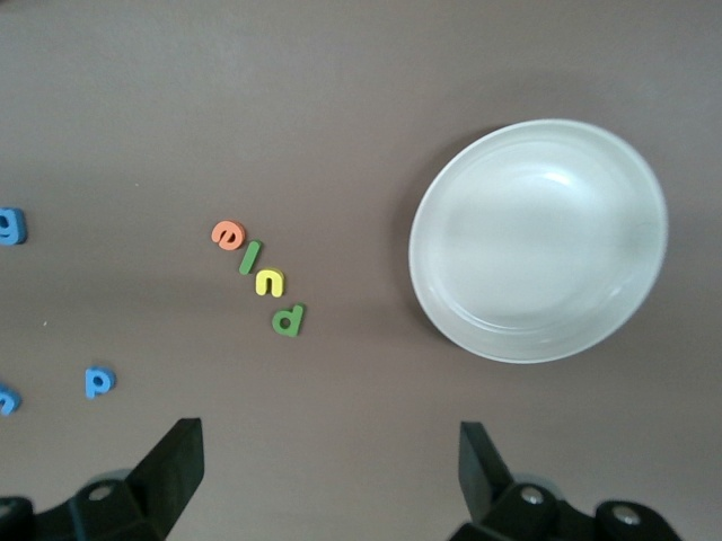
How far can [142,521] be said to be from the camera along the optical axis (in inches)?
3.67

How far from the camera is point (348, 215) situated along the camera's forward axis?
14.52 inches

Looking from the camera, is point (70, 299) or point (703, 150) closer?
point (703, 150)

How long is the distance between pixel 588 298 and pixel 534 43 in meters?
0.209

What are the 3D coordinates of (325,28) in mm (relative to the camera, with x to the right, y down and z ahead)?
(-29, -184, 327)

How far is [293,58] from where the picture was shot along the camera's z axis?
33.4cm

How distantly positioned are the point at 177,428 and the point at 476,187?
0.931 feet

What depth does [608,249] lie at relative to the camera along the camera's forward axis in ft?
1.171

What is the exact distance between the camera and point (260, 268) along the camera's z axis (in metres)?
0.388

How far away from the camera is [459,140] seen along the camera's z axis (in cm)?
34.5

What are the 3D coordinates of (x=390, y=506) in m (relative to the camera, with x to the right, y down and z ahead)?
(0.029, 0.249, 0.460)

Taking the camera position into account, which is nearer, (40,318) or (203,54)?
(203,54)

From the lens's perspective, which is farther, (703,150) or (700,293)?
(700,293)

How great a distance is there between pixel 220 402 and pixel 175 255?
155 millimetres

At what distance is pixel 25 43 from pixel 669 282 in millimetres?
563

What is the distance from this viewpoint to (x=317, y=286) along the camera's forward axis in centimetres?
39.0

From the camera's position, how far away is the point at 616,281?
0.360 metres

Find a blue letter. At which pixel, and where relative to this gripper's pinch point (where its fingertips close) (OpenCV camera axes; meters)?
[10,224], offset (-0.298, -0.101, 0.214)
